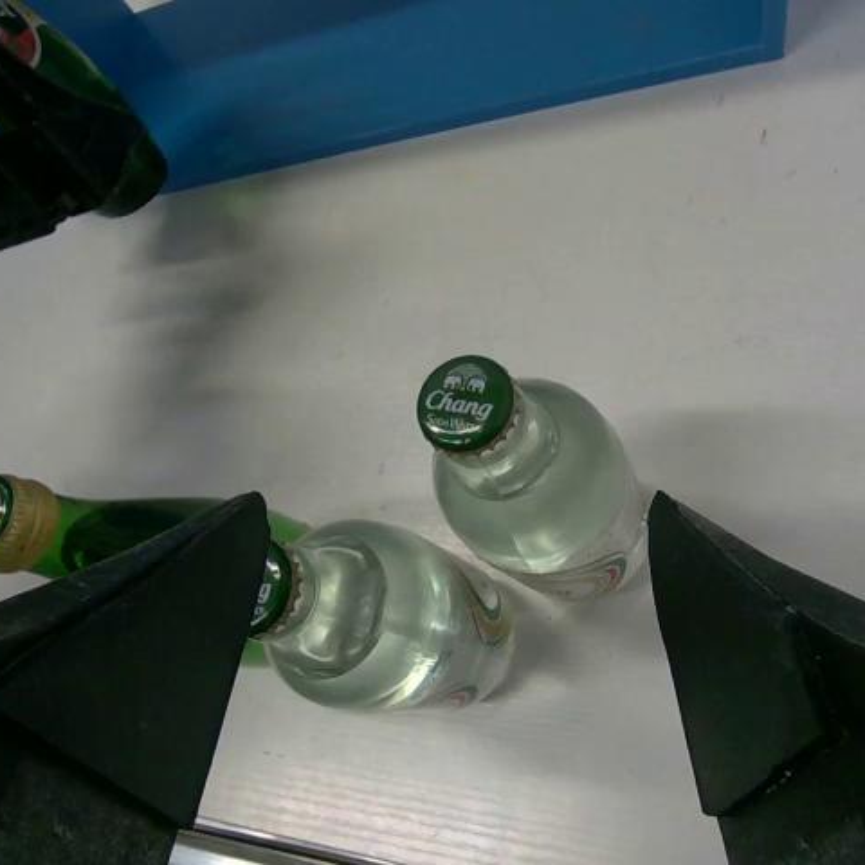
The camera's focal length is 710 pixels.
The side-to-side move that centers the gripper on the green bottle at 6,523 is 13cm to the left.
